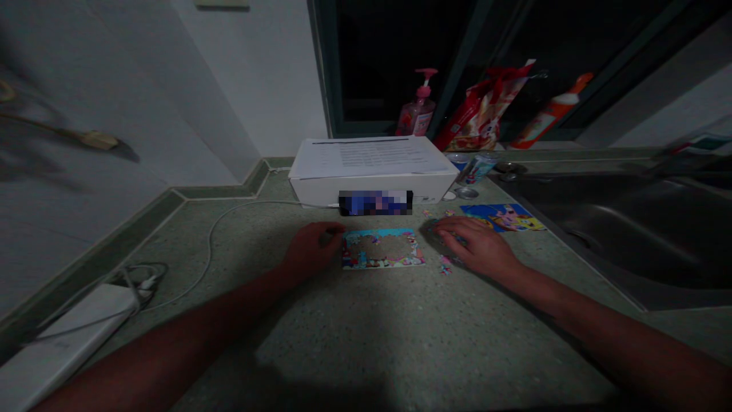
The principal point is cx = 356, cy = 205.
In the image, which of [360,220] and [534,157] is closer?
[360,220]

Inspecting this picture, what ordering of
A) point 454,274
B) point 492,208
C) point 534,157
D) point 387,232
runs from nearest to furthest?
1. point 454,274
2. point 387,232
3. point 492,208
4. point 534,157

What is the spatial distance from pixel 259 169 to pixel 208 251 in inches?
11.96

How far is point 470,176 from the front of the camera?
1.570 ft

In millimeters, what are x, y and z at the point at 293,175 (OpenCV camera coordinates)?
(-124, -78, 350)

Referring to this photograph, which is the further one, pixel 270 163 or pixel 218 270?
pixel 270 163

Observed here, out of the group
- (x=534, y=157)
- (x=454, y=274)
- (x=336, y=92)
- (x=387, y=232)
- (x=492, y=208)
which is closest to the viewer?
(x=454, y=274)

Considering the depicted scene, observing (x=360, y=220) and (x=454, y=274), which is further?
(x=360, y=220)

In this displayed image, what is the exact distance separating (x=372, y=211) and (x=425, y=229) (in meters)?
0.127

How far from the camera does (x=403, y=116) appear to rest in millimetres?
492

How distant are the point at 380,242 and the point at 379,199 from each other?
0.120 metres

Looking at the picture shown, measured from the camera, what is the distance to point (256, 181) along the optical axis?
1.632 feet

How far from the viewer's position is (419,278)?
1.005 feet

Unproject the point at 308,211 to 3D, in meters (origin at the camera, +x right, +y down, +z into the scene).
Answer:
(-0.117, 0.022, 0.437)

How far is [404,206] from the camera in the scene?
38.3cm

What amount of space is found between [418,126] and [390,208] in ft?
1.124

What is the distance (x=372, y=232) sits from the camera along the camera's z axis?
0.383 metres

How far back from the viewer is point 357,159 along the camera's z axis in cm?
39.8

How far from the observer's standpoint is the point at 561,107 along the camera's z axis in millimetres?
471

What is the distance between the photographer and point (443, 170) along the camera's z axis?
14.14 inches

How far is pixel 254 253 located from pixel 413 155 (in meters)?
0.437

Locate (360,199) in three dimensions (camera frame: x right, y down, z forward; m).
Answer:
(0.009, -0.016, 0.397)

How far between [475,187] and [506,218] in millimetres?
142
